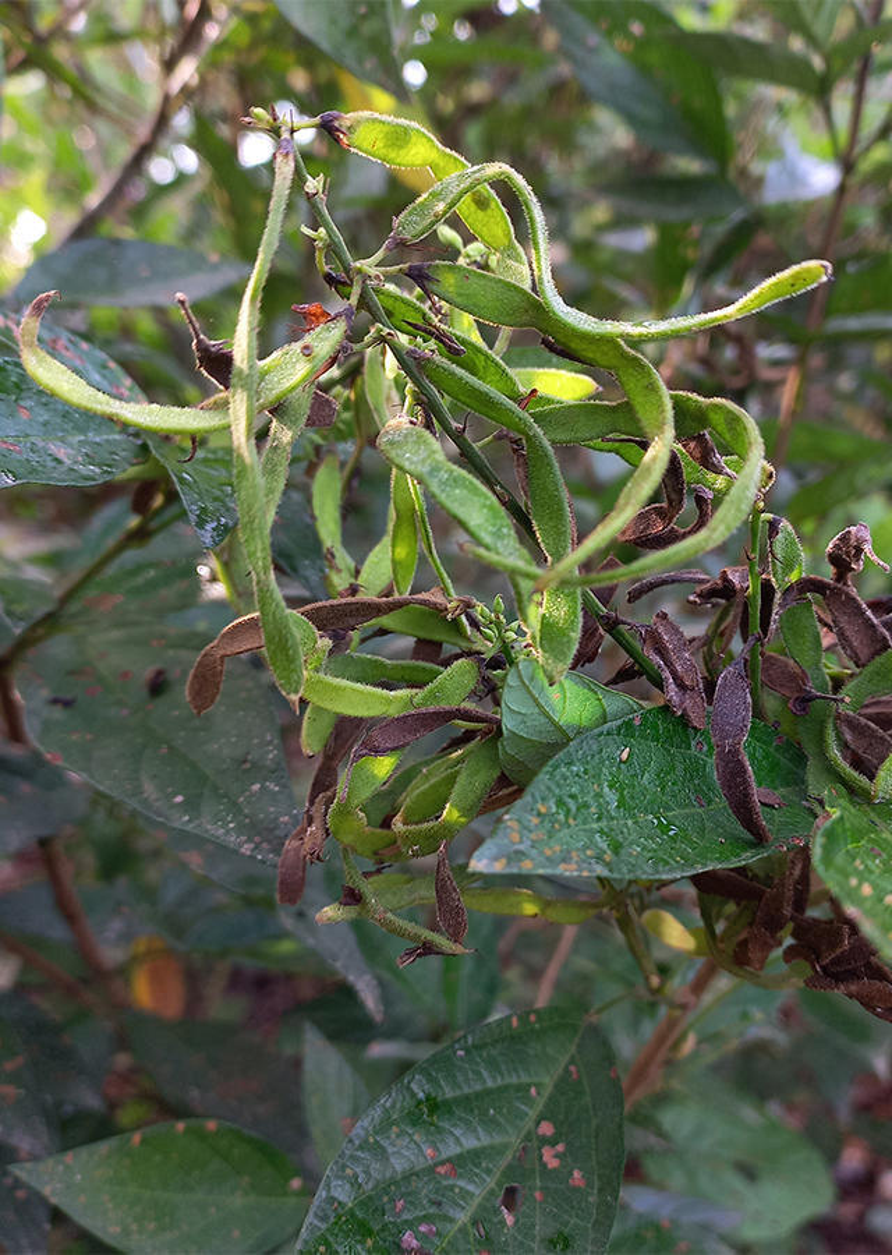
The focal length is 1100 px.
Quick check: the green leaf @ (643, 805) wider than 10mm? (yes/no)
yes
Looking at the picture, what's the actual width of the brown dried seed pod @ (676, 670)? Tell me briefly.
About 7mm, judging by the image.
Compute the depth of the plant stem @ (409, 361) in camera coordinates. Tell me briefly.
Its depth is about 191mm.
